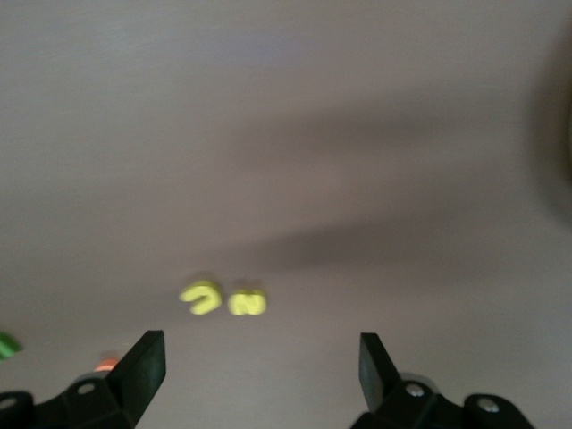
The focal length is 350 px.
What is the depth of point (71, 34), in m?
0.202
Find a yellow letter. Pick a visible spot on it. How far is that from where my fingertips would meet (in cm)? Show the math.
Where the fingertips would meet: at (265, 341), depth ≈ 16.4 cm
Yellow letter: at (203, 290), depth ≈ 26.3 cm
Ahead = object depth - fingertip depth = 26.3 - 16.4 = 9.9 cm
Right of the fingertips ≈ -5.4 cm
Down from the fingertips ≈ -0.3 cm
Distance = √(ahead² + right² + down²) = √(9.9² + (-5.4)² + (-0.3)²) = 11.3 cm
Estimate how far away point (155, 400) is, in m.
0.314
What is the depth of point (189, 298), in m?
0.265
